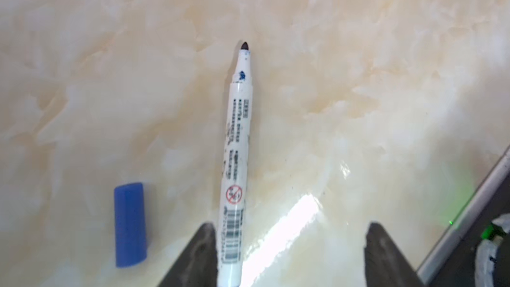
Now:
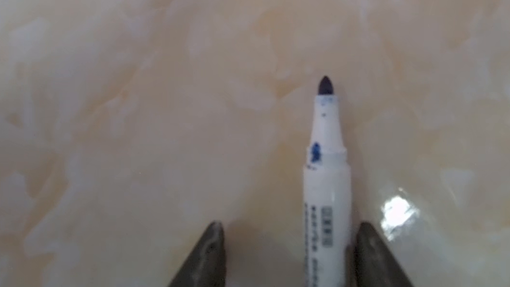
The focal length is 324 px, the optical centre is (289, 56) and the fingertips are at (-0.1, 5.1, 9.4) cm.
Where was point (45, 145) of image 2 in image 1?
[51, 79]
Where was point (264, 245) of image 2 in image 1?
[189, 128]
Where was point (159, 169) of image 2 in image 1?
[128, 90]
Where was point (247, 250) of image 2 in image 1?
[180, 131]
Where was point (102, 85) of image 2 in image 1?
[90, 44]
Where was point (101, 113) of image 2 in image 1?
[90, 60]
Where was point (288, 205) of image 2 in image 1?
[204, 106]
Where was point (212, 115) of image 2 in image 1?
[160, 60]
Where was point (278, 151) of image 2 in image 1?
[197, 79]
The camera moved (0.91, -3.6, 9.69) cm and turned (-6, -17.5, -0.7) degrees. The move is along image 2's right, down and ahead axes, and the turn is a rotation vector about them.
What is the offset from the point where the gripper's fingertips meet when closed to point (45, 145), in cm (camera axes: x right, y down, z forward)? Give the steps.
In image 1: (51, 79)
Lens distortion: small
With the camera's turn undone = (51, 79) rotated by (6, 17.5, 0.7) degrees = (179, 42)
Disparity in x = 179 - 45 = 134 px
Pixels from centre = 179 - 289 = -110 px
Depth = (focal length × move right - pixels from centre × move ahead) / disparity = (324 × 0.91 - (-110) × 9.69) / 134 = (294.84 - (-1065.9)) / 134 = 1360.74 / 134 = 10.2 cm
Right of the camera ≈ -7.7 cm
Down from the camera ≈ 2.6 cm
Offset = (right, down, depth) - fingertips = (-7.7, 2.6, 10.2) - (-0.1, 5.1, 9.4) = (-7.6, -2.5, 0.8) cm
Between the fingers? no
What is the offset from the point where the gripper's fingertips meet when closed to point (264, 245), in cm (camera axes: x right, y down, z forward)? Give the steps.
In image 1: (189, 128)
Lens distortion: small
With the camera's turn undone = (189, 128) rotated by (6, 17.5, 0.7) degrees = (291, 90)
Disparity in y = 90 - 245 = -155 px
Pixels from centre = 90 - 56 = 34 px
Depth = (focal length × move down - pixels from centre × move ahead) / disparity = (324 × (-3.6) - 34 × 9.69) / (-155) = (-1166.4 - 329.46) / (-155) = -1495.86 / (-155) = 9.7 cm
Right of the camera ≈ -0.7 cm
Down from the camera ≈ 5.3 cm
Offset = (right, down, depth) - fingertips = (-0.7, 5.3, 9.7) - (-0.1, 5.1, 9.4) = (-0.6, 0.2, 0.3) cm
Between the fingers? yes
